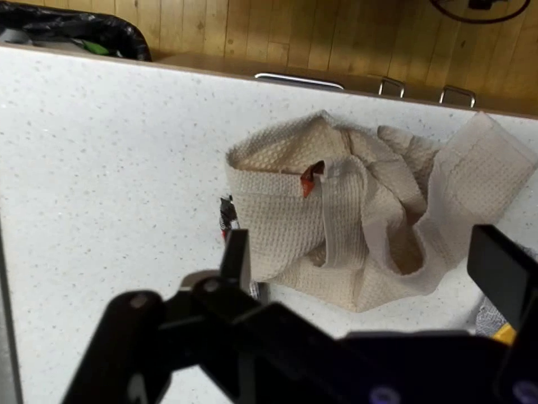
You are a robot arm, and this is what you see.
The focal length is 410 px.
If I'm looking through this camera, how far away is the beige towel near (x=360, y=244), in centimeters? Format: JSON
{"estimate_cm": 35.5}
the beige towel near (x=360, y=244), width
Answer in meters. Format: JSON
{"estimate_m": 0.161}
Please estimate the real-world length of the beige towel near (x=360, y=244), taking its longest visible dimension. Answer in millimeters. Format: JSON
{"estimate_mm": 228}
